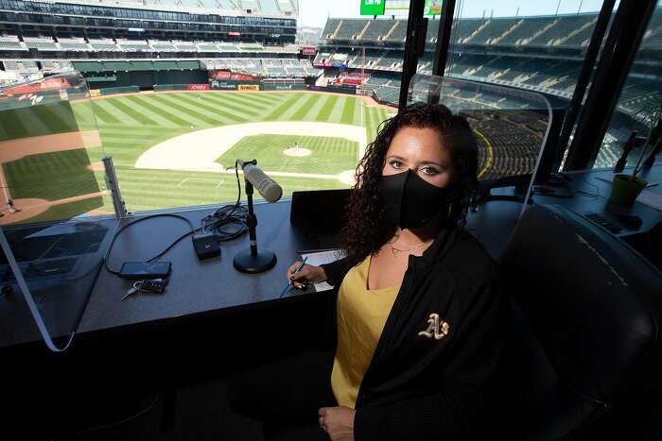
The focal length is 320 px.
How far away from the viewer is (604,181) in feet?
9.39

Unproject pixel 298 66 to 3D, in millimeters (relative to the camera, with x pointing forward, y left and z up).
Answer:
(23594, 2375, 11222)

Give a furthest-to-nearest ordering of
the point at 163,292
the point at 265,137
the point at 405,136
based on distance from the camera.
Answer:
the point at 265,137 → the point at 163,292 → the point at 405,136

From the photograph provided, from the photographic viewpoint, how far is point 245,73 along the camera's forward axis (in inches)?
828

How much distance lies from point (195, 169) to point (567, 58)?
330 inches

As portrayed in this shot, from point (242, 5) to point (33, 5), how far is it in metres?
5.77

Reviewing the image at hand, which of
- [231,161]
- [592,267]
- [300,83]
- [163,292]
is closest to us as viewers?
[592,267]

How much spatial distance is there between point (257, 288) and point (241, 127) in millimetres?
12952

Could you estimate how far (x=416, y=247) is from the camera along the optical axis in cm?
111

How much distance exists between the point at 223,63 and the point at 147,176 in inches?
563

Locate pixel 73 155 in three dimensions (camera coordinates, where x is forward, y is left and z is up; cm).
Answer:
(154, 123, 31)

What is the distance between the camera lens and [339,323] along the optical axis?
118 centimetres

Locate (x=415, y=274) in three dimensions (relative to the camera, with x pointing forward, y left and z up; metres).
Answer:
(0.92, -0.24, -0.15)

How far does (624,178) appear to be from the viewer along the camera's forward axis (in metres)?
2.33

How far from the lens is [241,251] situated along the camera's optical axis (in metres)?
1.65

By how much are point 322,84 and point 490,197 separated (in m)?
22.1

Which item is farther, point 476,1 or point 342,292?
point 476,1

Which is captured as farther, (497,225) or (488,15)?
(488,15)

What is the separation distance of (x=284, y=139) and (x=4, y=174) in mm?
11488

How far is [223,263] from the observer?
1.58 m

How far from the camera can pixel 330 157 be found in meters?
10.4

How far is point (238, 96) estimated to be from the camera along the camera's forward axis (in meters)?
19.1

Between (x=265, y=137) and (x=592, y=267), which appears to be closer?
(x=592, y=267)
